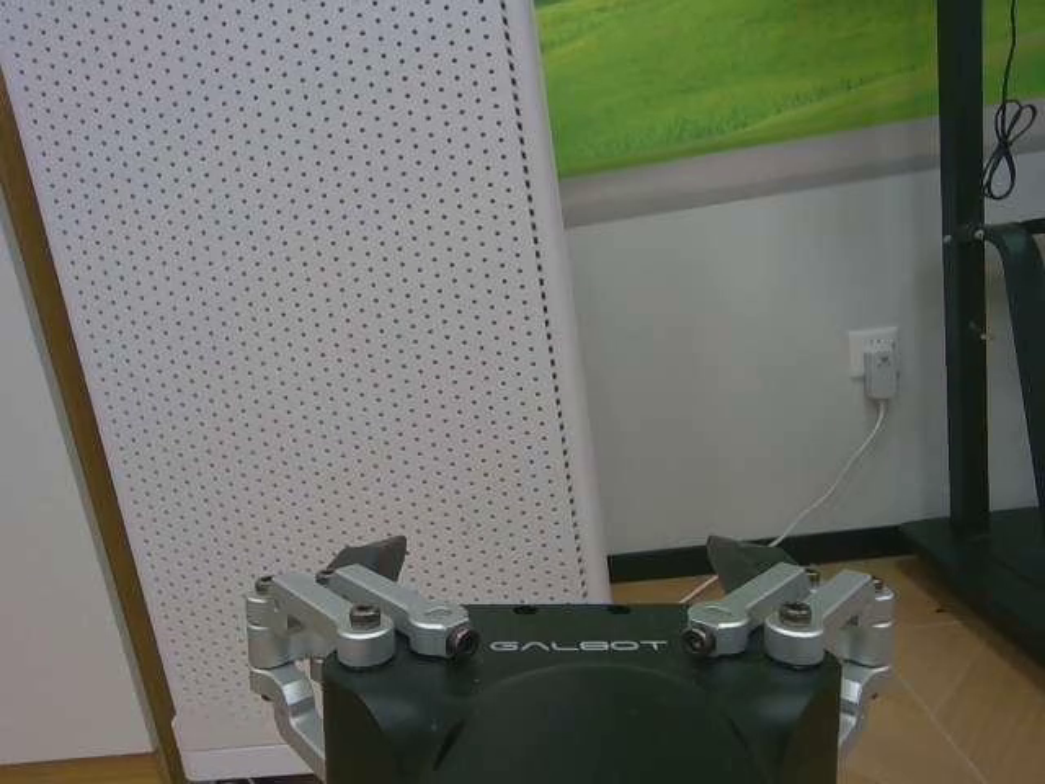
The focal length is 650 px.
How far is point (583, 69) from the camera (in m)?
1.095
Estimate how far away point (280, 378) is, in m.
0.695
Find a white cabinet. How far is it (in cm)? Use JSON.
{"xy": [311, 329], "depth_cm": 68.2}
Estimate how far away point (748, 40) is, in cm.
106.4
